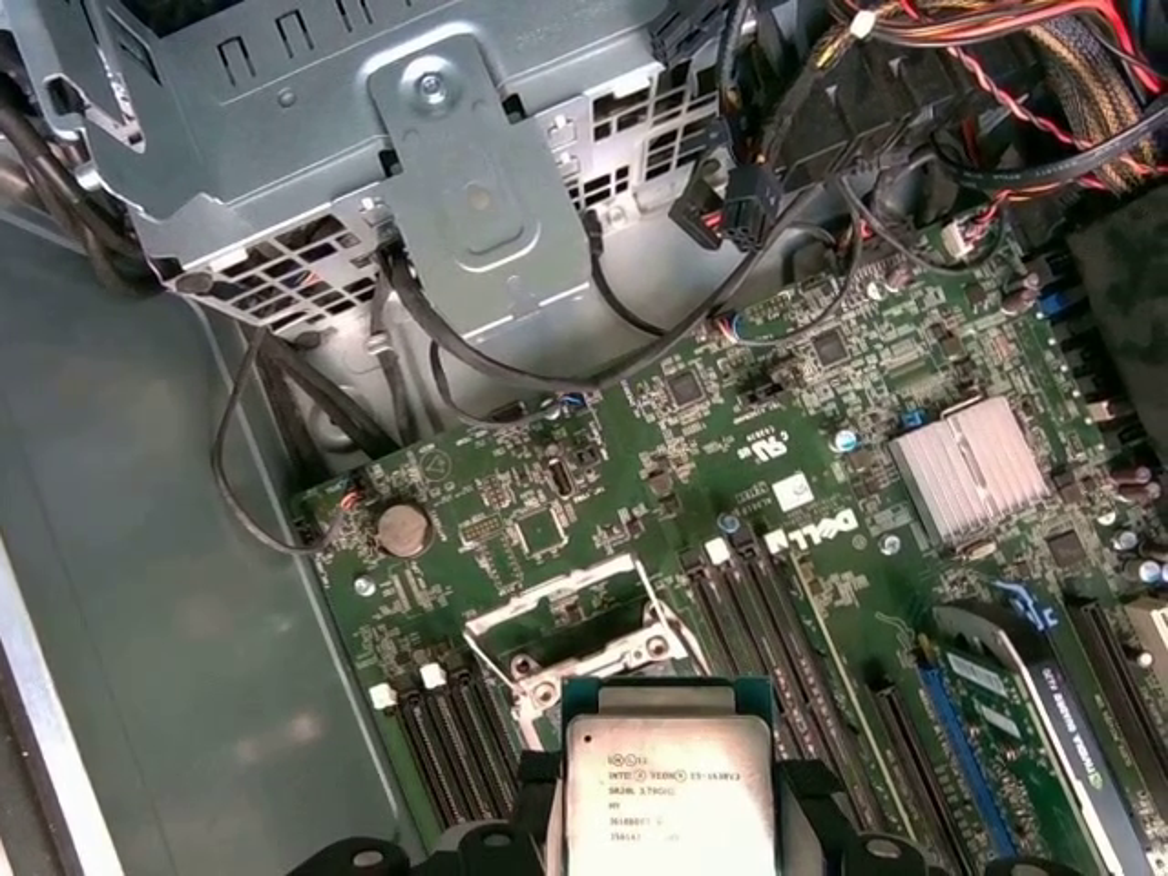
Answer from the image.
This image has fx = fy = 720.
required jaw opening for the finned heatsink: 5 centimetres
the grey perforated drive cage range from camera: 21 centimetres
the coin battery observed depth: 28 centimetres
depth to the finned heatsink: 27 centimetres
